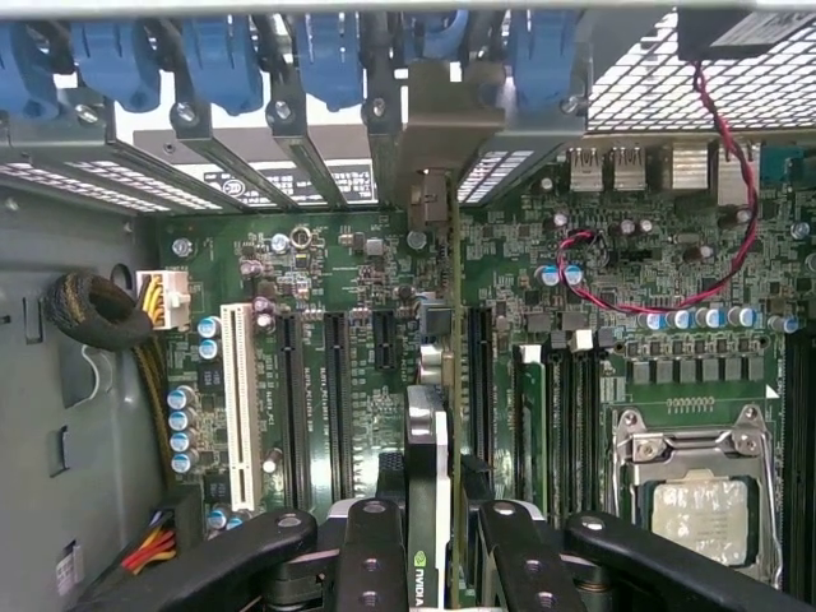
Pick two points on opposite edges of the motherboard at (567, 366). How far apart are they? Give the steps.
Physical size ≈ 27.3 cm
Edges: (168, 366), (784, 366)
Size in the image = 784 - 168 = 616 px
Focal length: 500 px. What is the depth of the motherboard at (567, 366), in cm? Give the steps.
Depth = focal length · physical size / size in the image = 500 · 27.3 / 616 = 22.2 cm
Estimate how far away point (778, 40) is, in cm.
8.4
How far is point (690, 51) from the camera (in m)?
0.09
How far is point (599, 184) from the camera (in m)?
0.20
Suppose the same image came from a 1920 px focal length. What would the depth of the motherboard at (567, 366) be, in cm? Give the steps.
Depth = focal length · physical size / size in the image = 1920 · 27.3 / 616 = 85.1 cm
